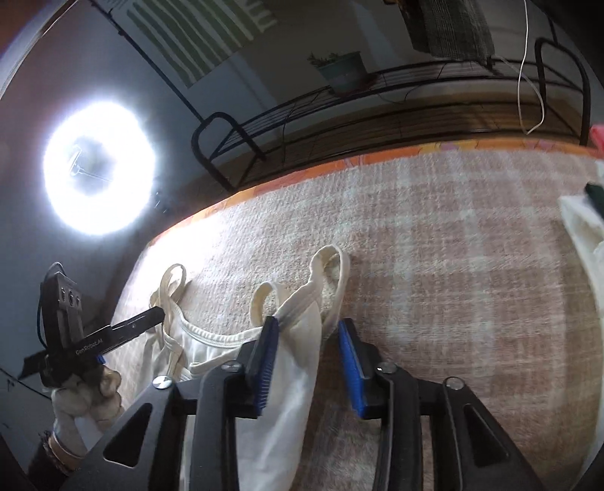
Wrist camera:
<question>How far does the camera sit from the spot at pixel (332, 98)?
Options: 0.13 m | 0.06 m | 0.28 m | 0.61 m</question>
<answer>0.61 m</answer>
<question>What is the depth value of the spot at pixel (250, 338)?
Options: 0.15 m | 0.25 m</question>
<answer>0.15 m</answer>
<question>Which is nearer to us in this shot, the spot at pixel (330, 399) or the spot at pixel (134, 164)?
Options: the spot at pixel (134, 164) | the spot at pixel (330, 399)</question>
<answer>the spot at pixel (330, 399)</answer>
<question>Need depth of the spot at pixel (449, 417) from the camera.
Options: 0.03 m | 0.09 m | 0.05 m</question>
<answer>0.05 m</answer>
<question>Looking at this photo, would you say the spot at pixel (177, 102) is nearer to the camera than the spot at pixel (473, 339)?
Options: Yes | No</question>
<answer>No</answer>
